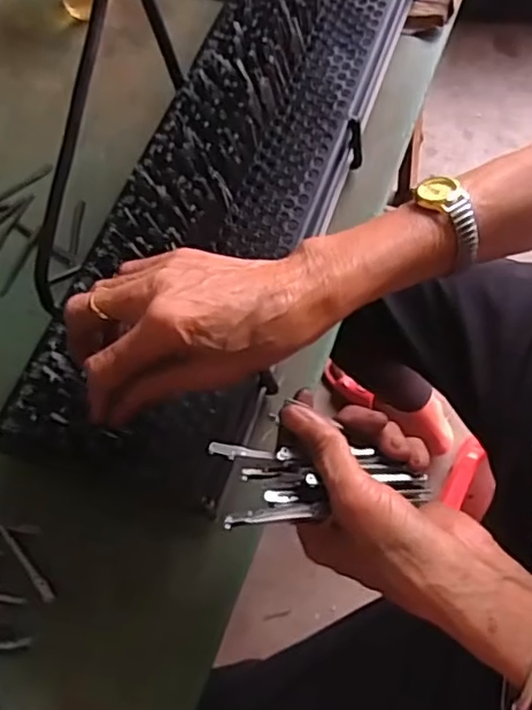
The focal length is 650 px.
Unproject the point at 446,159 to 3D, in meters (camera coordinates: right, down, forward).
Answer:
(0.372, -0.403, 1.262)

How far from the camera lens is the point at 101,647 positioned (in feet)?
1.44

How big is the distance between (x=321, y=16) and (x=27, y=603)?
0.50m

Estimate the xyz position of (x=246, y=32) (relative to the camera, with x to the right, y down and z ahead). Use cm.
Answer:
(-1.4, -26.4, 51.6)

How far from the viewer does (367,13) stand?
541 millimetres

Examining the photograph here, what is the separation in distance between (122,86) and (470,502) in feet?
2.42

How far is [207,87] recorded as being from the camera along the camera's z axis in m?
0.50

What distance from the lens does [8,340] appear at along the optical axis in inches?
20.79

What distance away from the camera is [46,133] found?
24.52 inches

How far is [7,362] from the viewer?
51.9 cm

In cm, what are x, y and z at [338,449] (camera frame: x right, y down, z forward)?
(3.9, 4.7, 33.5)

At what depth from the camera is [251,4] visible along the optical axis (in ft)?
1.75

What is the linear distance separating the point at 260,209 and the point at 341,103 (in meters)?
0.12

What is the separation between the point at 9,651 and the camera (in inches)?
17.60

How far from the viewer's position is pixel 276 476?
35.1 centimetres

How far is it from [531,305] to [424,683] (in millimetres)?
309

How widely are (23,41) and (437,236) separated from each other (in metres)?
0.51
